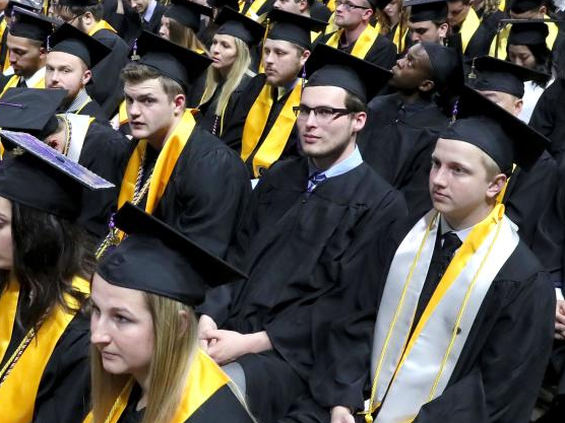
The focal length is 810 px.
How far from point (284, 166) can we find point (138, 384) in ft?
6.35

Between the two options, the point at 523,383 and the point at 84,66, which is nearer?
the point at 523,383

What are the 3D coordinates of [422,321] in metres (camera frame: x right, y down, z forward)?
(0.48, 0.39, 2.97)

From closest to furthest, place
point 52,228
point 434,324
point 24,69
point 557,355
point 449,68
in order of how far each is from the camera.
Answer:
point 52,228 → point 434,324 → point 557,355 → point 449,68 → point 24,69

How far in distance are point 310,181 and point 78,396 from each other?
149 centimetres

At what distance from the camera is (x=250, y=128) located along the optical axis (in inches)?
212

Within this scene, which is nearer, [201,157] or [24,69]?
[201,157]

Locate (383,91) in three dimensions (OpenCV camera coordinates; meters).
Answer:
(0.69, -0.84, 5.82)

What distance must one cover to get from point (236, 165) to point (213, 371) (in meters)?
2.01

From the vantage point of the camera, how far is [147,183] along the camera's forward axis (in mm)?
4080

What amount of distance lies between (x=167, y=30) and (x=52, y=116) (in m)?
3.04

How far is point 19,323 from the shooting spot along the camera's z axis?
102 inches

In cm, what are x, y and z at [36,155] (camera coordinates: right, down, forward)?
(-75, -17, 241)

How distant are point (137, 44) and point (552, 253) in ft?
7.92

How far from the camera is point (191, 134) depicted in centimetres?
406

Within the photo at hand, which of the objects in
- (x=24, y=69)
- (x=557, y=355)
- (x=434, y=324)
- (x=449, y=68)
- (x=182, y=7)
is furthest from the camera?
(x=182, y=7)

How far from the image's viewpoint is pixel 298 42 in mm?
5203

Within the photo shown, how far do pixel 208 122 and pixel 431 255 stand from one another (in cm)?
307

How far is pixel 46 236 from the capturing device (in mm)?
2479

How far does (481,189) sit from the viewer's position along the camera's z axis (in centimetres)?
292

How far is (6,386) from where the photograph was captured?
2.50 meters

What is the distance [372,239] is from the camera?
334cm

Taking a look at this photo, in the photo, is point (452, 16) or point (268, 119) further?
point (452, 16)
